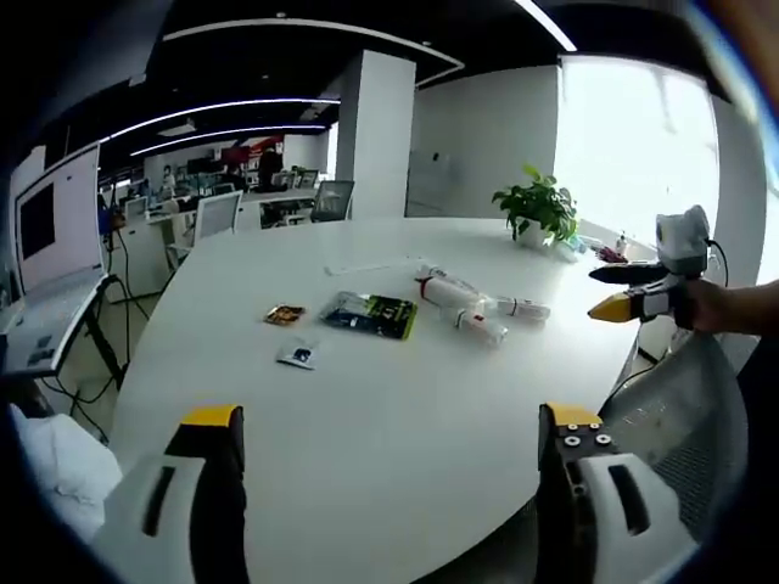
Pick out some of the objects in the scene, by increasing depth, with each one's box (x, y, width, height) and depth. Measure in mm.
- small white packet: [276, 337, 42, 33]; 344 mm
- black green package: [320, 292, 97, 47]; 440 mm
- small white packet: [494, 296, 56, 25]; 480 mm
- green potted plant: [492, 164, 85, 84]; 913 mm
- gray mesh chair: [168, 191, 74, 78]; 1375 mm
- gray mesh chair: [310, 180, 44, 43]; 2153 mm
- black office chair: [279, 172, 18, 18]; 3268 mm
- gray mesh chair: [298, 170, 21, 19]; 3509 mm

